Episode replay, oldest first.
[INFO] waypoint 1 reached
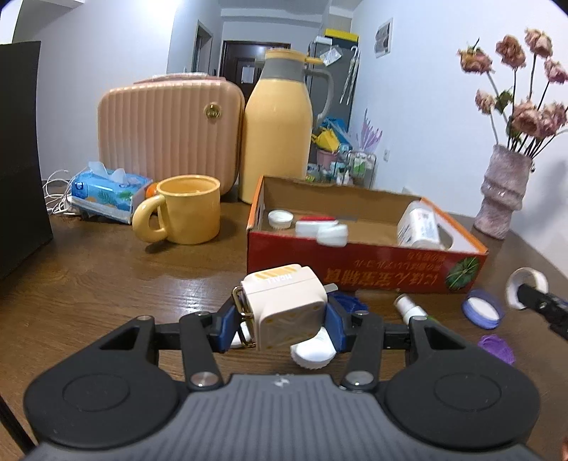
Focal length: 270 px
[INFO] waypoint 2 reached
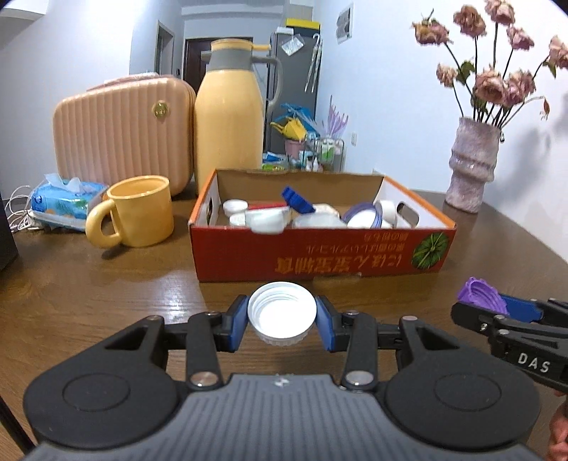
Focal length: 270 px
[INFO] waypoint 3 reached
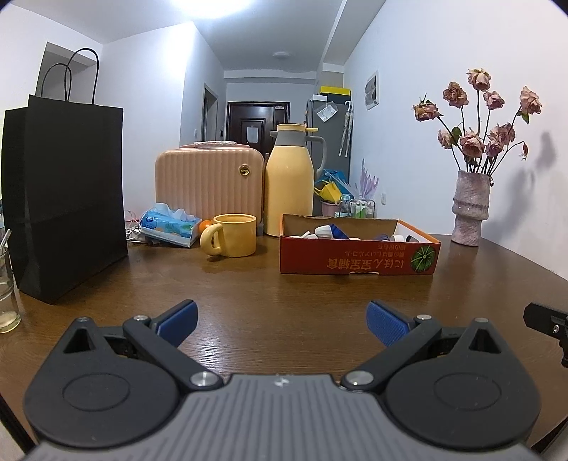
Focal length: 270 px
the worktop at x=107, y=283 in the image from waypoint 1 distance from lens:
264 millimetres
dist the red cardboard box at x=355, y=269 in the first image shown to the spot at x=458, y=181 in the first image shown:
1063 millimetres
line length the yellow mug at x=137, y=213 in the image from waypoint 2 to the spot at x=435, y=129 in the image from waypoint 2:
1169 millimetres
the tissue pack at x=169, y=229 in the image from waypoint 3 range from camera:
585 millimetres
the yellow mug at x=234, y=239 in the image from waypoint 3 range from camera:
550 millimetres
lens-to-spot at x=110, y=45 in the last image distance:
2232 millimetres
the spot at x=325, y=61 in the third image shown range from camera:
3285 millimetres
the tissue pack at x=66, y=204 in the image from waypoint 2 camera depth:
324 millimetres
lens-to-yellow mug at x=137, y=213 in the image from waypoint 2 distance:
312 millimetres
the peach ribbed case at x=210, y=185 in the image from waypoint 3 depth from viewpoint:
681 millimetres
